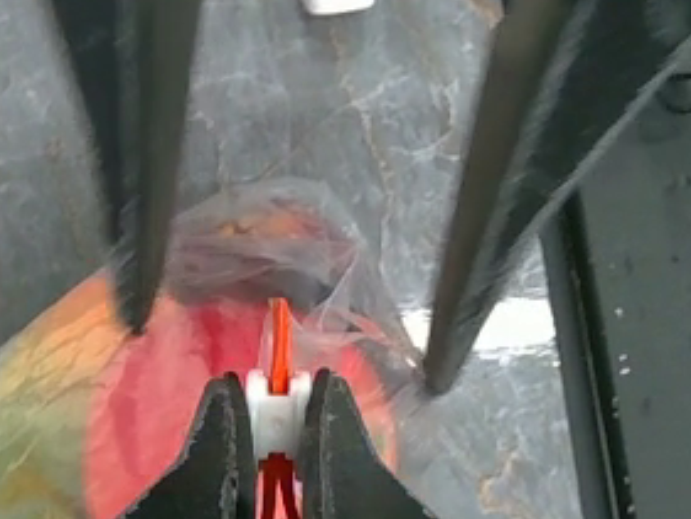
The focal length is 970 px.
Please give distance of the spot at pixel [355, 490] from the spot at pixel [500, 168]. In cm, please.
5.6 centimetres
What's the z-distance of the spot at pixel [345, 11] from the camera (cm)?
43.1 centimetres
Measure the straight-line distance from the spot at pixel [569, 490] to the spot at pixel [687, 212]. In cm, please.
13.6 centimetres
How far away from the viewer does the spot at pixel [687, 212] sit (cm)?
43.8 centimetres
I'd like the distance from the camera to the spot at pixel [500, 168]. In cm, please.
13.6 centimetres
Determine whether the spot at pixel [82, 55] is positioned at a distance of less than 6.9 centimetres from the camera. Return a boolean.
false
Tell me how far into the scene the spot at pixel [355, 490] sits, measured from the camera. In cm, please.
9.8 centimetres
Let me know the depth of the spot at pixel [569, 490]. In cm, please.
40.3 centimetres
